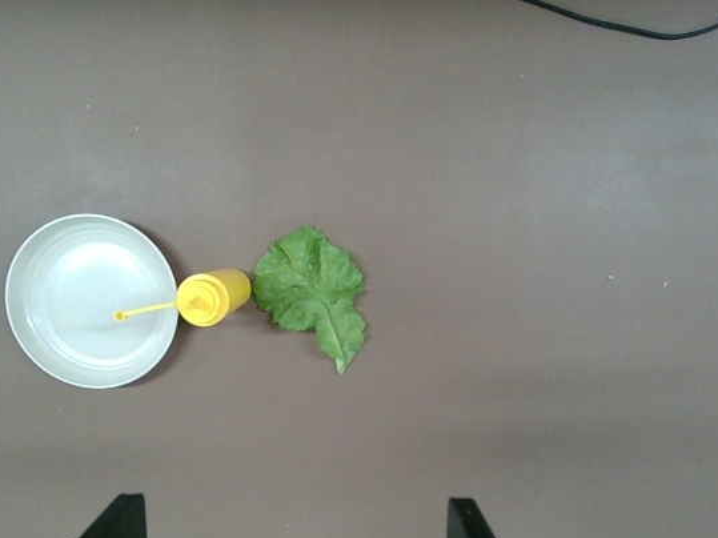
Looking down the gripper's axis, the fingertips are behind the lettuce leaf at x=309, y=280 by 43 cm.
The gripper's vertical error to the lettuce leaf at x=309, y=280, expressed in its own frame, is 6 cm up.
